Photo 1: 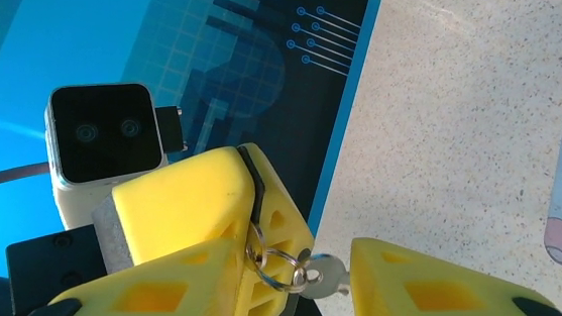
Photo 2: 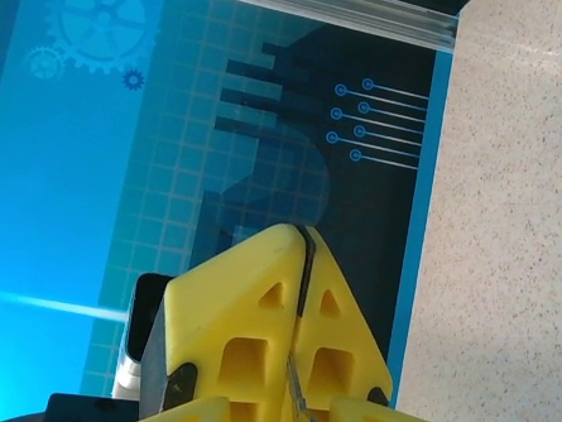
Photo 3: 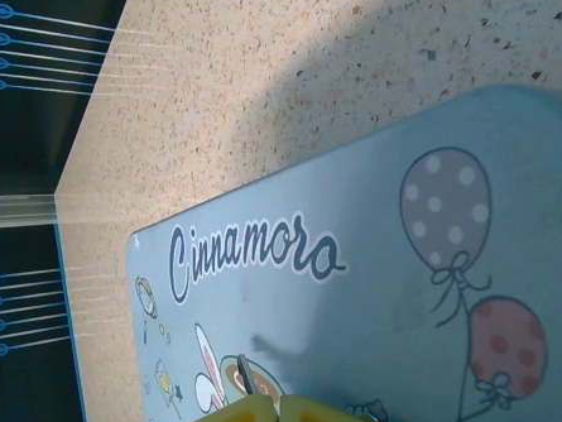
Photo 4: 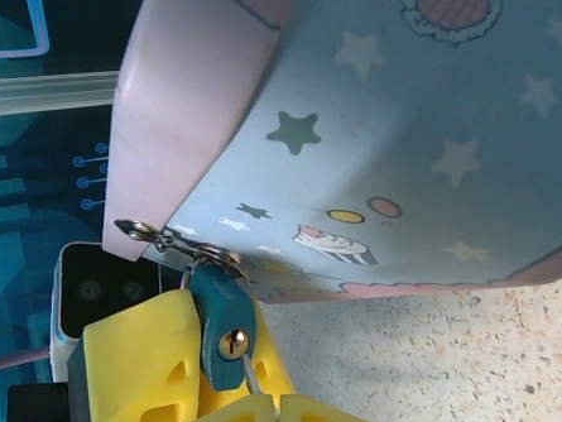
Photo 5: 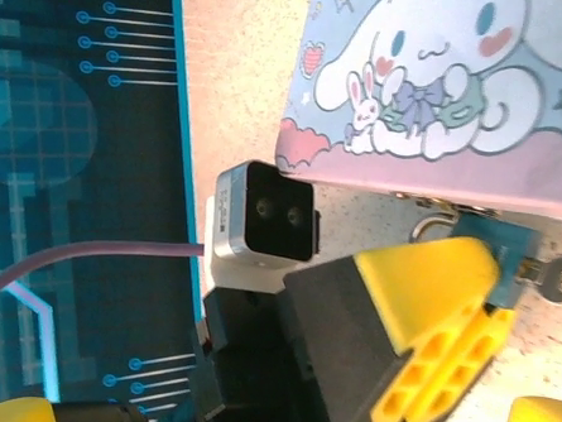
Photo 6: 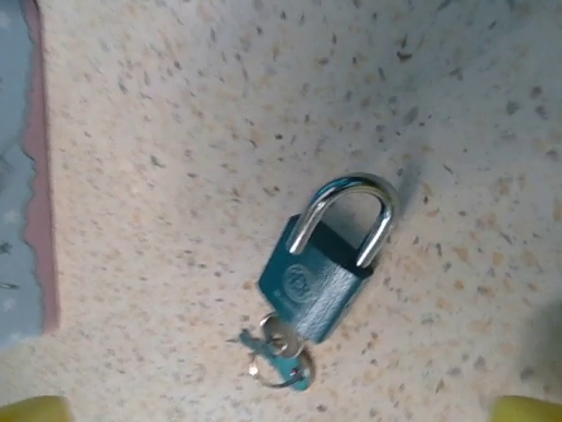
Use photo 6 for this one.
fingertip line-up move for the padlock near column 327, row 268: 0.5in to the right, 0.5in up
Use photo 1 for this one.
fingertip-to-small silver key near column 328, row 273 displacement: 0.3in to the right, 0.2in down, 0.0in forward
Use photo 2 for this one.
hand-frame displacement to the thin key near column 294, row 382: 0.1in to the right, 0.0in up, 0.4in forward
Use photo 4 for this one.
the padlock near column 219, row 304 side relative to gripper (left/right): Left
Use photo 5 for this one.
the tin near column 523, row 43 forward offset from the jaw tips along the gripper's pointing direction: 1.9in
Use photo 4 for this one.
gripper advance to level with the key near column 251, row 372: 1.1in
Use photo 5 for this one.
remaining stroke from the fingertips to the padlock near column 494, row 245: 2.5in
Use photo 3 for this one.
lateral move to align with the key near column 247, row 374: 0.3in to the left
